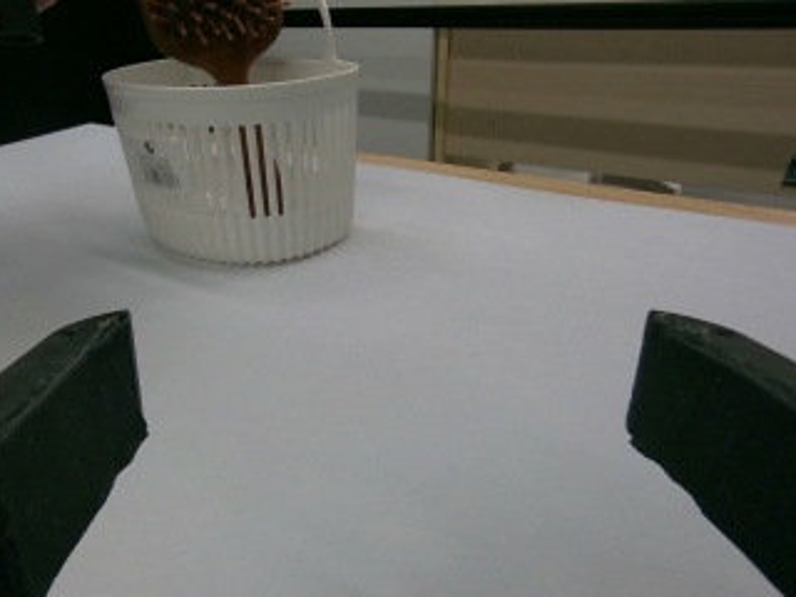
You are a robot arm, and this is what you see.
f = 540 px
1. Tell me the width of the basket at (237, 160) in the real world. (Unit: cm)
13.6 centimeters
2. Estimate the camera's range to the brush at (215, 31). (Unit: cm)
31.2 centimeters
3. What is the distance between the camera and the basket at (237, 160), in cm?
28.7 centimeters
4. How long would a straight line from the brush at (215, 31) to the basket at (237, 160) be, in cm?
8.7 centimeters
